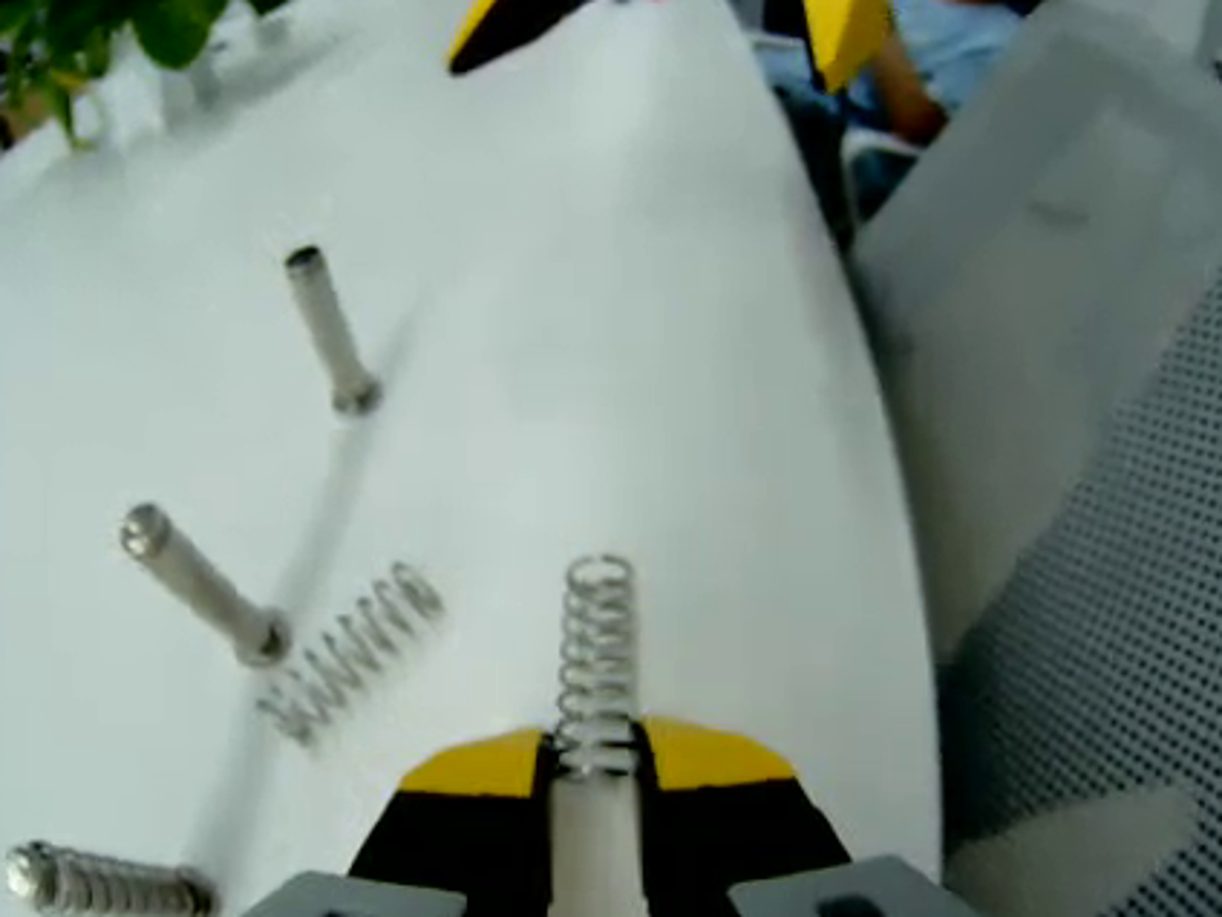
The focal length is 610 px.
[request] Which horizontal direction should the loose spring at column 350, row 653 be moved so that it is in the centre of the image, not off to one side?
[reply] Right.
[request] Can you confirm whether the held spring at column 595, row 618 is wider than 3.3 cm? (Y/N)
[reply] N.
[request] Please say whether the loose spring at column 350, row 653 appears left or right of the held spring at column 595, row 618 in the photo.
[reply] Left.
